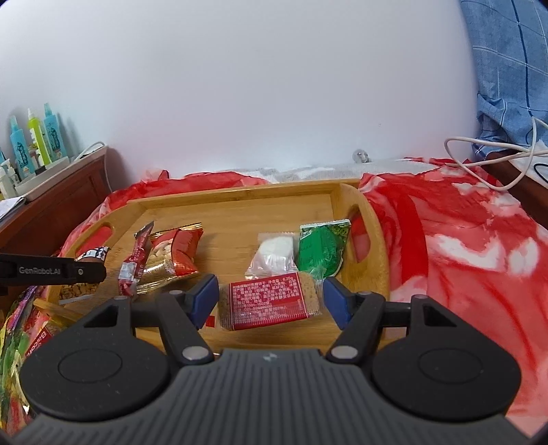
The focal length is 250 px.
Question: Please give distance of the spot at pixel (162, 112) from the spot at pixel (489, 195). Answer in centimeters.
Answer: The distance is about 70.2 centimeters.

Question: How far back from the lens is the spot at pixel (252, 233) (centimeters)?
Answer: The depth is 28.5 centimeters.

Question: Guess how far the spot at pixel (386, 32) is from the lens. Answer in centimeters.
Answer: Looks like 38.5 centimeters.

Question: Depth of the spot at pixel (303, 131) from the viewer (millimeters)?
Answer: About 532 millimeters.

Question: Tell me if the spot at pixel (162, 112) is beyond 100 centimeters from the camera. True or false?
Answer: false

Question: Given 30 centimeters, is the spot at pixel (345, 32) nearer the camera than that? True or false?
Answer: false

